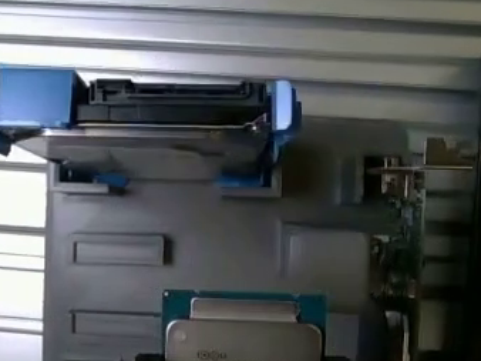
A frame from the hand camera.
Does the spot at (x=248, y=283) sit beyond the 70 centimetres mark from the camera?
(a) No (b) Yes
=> a
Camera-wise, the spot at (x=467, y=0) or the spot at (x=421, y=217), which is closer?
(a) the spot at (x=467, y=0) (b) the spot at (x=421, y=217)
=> b
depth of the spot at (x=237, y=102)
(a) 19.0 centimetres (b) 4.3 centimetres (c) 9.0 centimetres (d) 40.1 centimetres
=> a
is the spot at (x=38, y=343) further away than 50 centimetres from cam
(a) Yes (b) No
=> b
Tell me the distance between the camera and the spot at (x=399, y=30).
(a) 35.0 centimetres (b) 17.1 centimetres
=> a
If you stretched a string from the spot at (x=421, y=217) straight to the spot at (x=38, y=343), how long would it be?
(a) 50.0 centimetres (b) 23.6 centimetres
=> b
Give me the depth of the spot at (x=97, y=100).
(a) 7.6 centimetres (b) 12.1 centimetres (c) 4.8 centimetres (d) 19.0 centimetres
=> d
